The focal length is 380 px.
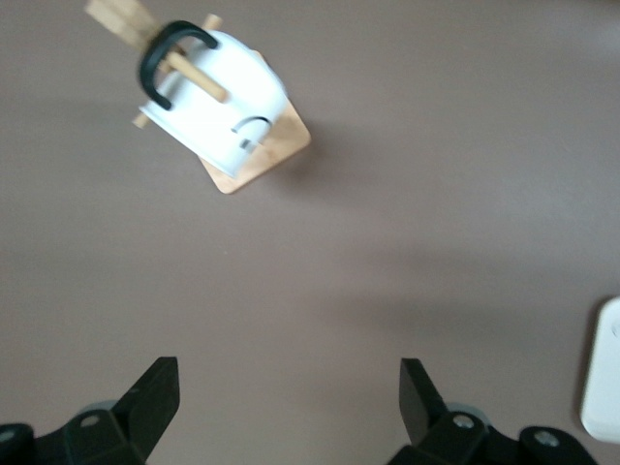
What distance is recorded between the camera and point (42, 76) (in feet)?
1.923

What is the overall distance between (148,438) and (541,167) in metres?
0.609

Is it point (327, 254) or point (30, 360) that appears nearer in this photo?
point (327, 254)

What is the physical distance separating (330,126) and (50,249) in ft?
1.617

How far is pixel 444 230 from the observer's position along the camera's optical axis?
0.570m

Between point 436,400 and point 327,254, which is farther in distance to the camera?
point 327,254

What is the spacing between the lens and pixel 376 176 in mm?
570

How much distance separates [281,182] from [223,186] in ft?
0.293

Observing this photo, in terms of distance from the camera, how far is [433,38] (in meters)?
0.550

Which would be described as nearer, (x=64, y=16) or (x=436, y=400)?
(x=436, y=400)

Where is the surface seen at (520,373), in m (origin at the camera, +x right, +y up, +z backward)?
(0.323, -0.213, -0.578)

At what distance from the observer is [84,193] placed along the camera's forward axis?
59.7 centimetres

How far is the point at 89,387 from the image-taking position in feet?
2.033

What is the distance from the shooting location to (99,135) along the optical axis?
58.9 cm

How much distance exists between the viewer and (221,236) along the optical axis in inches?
23.22

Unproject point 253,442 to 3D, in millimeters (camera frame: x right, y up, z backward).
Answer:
(-98, -337, -611)

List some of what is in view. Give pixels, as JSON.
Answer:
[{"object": "cup", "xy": [218, 108]}]

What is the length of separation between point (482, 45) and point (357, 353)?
1.640 ft
